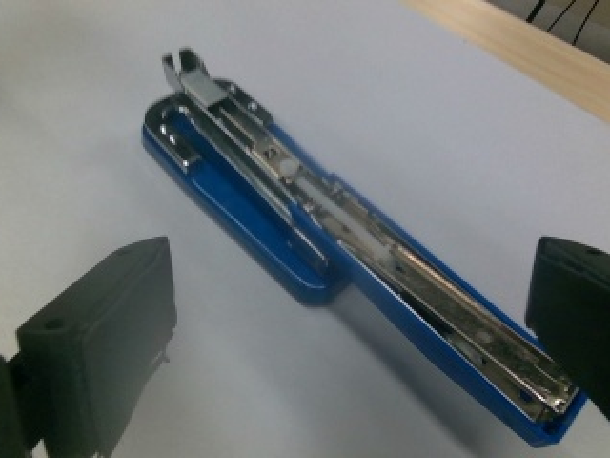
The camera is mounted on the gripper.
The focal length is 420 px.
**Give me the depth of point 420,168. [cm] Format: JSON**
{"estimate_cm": 21.5}

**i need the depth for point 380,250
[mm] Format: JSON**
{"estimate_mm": 149}

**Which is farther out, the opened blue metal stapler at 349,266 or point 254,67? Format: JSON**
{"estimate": "point 254,67"}

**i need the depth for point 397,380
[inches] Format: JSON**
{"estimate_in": 6.1}

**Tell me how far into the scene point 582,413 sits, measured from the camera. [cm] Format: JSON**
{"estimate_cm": 15.1}

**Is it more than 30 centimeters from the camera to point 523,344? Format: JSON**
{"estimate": false}

